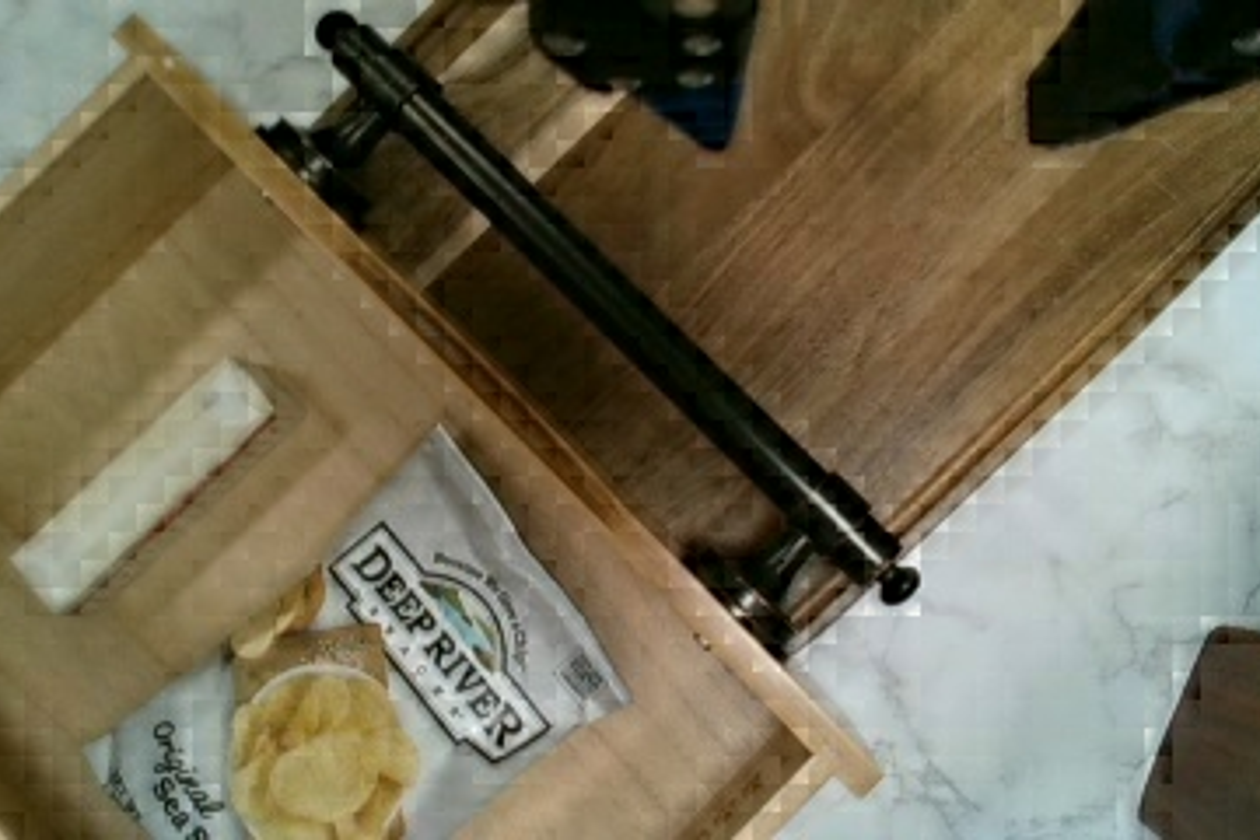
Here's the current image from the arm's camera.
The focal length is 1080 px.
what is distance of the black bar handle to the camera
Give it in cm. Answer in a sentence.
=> The black bar handle has a depth from the camera of 38.9 centimetres.
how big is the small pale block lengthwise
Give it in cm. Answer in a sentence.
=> The longest measurement of the small pale block is around 11.4 centimetres.
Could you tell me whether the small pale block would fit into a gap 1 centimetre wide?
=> No
